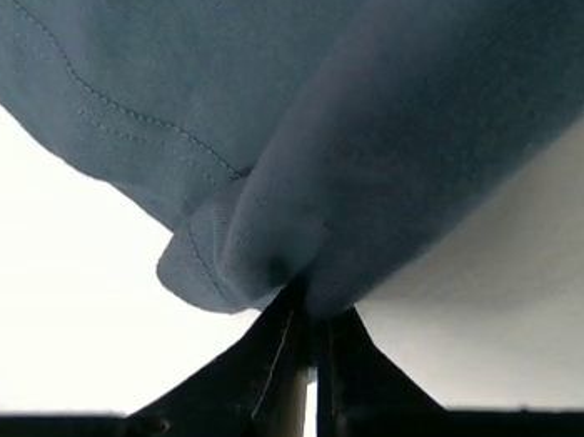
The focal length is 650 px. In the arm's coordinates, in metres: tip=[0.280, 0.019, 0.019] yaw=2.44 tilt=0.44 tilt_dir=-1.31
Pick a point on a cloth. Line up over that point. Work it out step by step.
Cloth: at (304, 32)
Where the gripper would land: (326, 288)
Error right in the image ≈ -0.003 m
Error up in the image ≈ 0.062 m
Image right, in the arm's axes = (cos(yaw), sin(yaw)) = (cos(2.44), sin(2.44)) = (-0.764, 0.645)
Image up, in the arm's axes = (-sin(yaw), cos(yaw)) = (-0.645, -0.764)
Move = error right × image right + error up × image up = -0.003 × (-0.764, 0.645) + 0.062 × (-0.645, -0.764) = (-0.038, -0.049) m
Goal = tip + move = (0.280, 0.019) + (-0.038, -0.049) = (0.242, -0.030) m
Length of the move = √((-0.038)² + (-0.049)²) = 0.062 m
Already lined up (within 0.02 m)? 0.062 ≥ 0.02, so no
